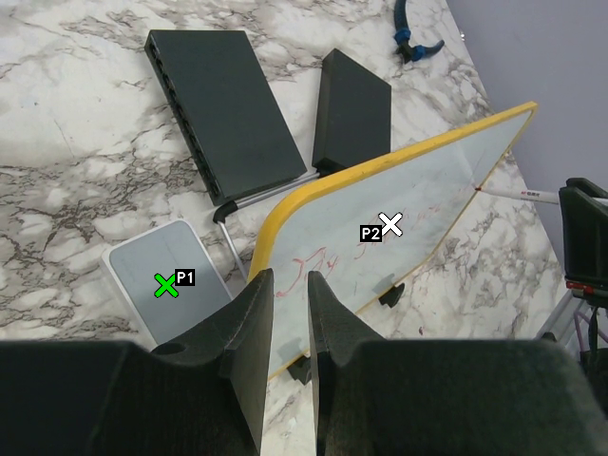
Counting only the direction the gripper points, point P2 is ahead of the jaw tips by 7.8 centimeters.
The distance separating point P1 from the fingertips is 16.1 centimeters.
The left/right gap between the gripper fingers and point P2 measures 6.0 centimeters to the right.
